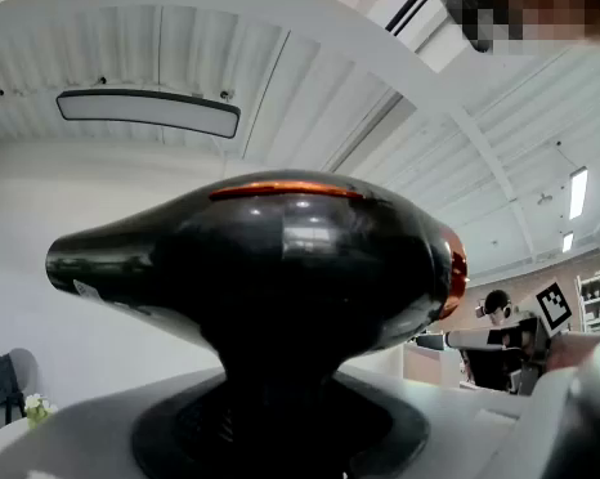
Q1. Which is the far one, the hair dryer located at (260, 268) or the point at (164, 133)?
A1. The point at (164, 133) is further.

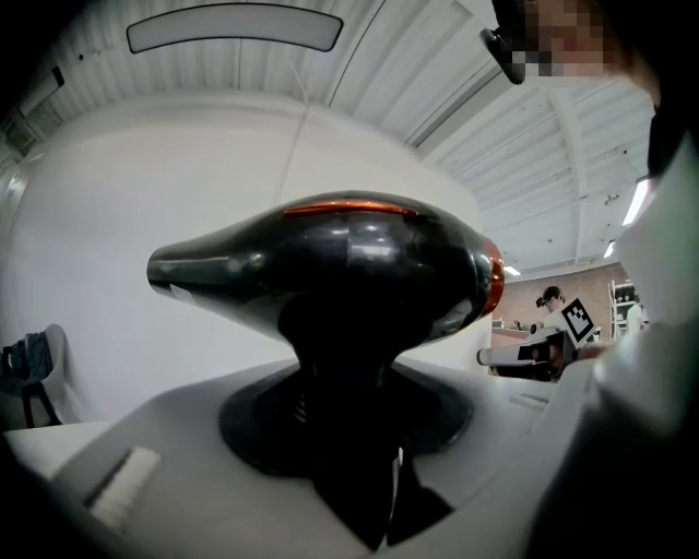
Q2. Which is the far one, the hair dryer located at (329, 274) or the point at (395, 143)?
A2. The point at (395, 143) is further.

